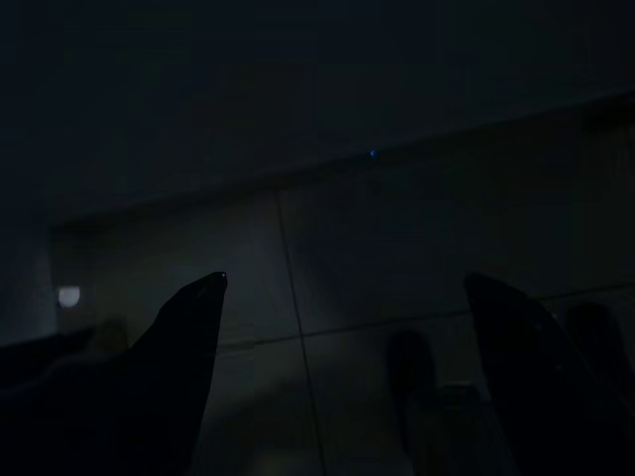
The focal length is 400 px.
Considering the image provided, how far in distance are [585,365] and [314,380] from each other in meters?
0.627

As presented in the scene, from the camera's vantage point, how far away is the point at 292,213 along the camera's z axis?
678 millimetres

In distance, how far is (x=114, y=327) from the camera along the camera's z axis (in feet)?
2.314

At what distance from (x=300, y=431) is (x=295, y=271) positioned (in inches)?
10.49

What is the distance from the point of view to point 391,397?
635 millimetres

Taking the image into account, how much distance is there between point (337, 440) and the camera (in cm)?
64.4

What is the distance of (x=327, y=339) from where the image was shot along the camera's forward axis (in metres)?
0.656

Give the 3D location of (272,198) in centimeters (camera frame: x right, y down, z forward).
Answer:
(-7.8, -7.1, 68.5)

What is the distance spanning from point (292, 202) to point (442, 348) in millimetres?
340

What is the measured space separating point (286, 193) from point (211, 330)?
597 millimetres

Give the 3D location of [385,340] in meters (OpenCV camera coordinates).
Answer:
(0.110, 0.163, 0.641)

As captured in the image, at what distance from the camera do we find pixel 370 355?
64.4cm

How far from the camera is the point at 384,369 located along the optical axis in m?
0.639

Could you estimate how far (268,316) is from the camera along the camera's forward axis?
0.674m

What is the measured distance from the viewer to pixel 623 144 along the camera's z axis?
601 millimetres

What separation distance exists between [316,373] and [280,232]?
0.242m

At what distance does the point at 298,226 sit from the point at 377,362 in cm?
25.9

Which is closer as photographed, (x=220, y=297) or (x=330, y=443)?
(x=220, y=297)

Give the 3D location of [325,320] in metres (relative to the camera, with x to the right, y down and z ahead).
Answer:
(0.014, 0.134, 0.659)

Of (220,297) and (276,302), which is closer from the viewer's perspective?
(220,297)
